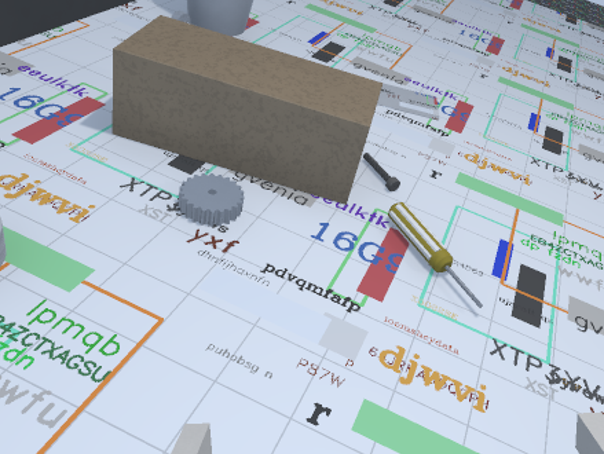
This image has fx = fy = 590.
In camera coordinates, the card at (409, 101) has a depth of 609mm.
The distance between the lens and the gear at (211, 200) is 402mm.
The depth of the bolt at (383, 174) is 479mm.
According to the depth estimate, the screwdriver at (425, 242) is 409mm from the camera.
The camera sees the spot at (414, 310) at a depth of 377mm.
